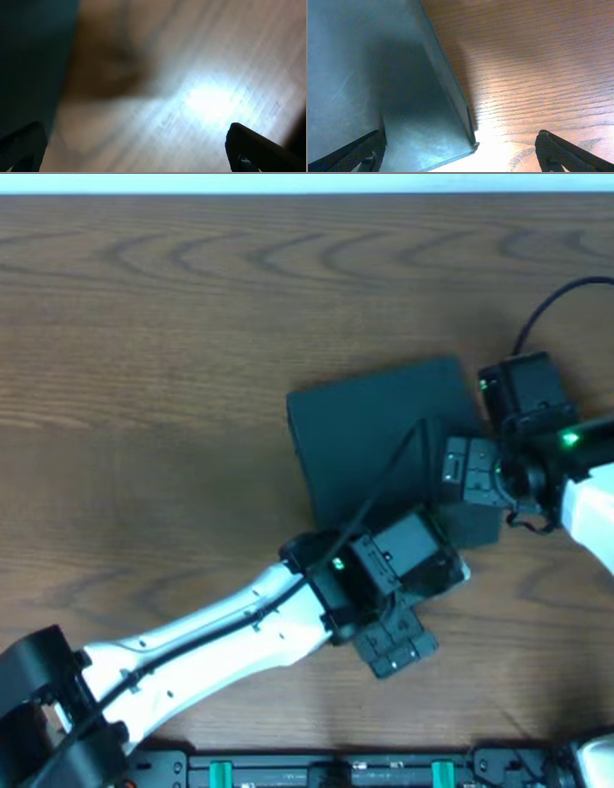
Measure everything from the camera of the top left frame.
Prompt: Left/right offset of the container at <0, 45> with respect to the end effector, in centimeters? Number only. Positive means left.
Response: 9.9

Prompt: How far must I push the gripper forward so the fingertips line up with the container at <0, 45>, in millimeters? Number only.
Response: 65

